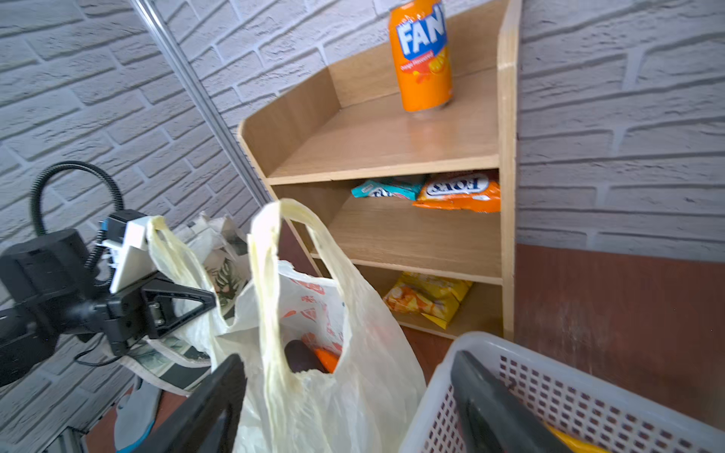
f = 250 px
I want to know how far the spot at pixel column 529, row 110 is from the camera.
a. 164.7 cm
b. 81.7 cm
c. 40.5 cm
c.
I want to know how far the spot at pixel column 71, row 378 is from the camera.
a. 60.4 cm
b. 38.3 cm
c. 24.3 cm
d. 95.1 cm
a.
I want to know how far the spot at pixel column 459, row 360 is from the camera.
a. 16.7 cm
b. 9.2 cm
b.
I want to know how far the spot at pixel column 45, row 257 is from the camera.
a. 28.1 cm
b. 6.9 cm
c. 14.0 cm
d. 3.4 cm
a.
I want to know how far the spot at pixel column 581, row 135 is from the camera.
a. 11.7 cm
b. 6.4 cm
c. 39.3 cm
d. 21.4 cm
c.
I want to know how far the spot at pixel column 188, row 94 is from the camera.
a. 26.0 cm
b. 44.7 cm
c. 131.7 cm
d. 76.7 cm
d.
